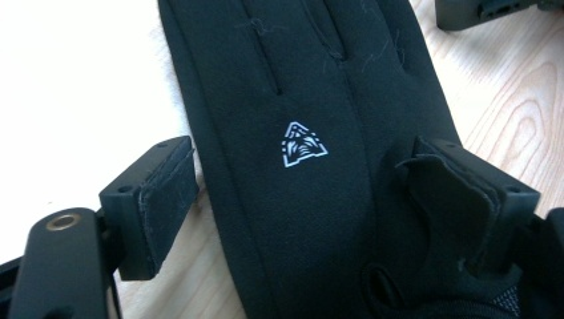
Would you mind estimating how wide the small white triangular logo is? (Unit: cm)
1.2 centimeters.
